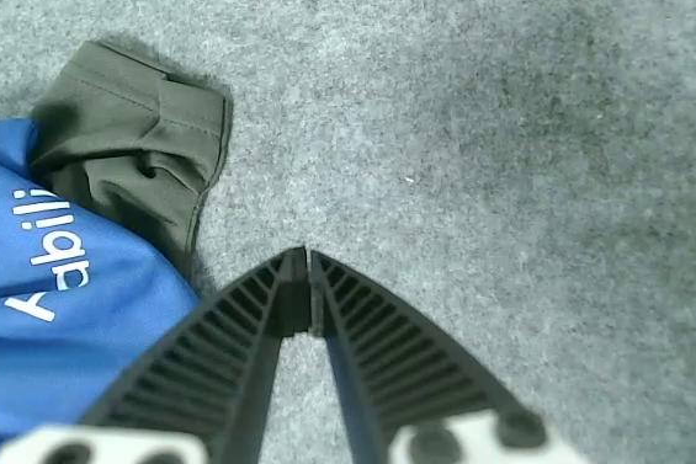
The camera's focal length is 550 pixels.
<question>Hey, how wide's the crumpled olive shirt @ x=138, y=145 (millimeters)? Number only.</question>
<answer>83</answer>
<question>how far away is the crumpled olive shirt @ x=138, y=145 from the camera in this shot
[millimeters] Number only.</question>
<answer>222</answer>
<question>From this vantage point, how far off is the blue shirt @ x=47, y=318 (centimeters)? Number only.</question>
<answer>20.2</answer>
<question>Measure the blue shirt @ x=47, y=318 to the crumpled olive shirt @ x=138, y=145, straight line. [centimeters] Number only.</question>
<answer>7.1</answer>
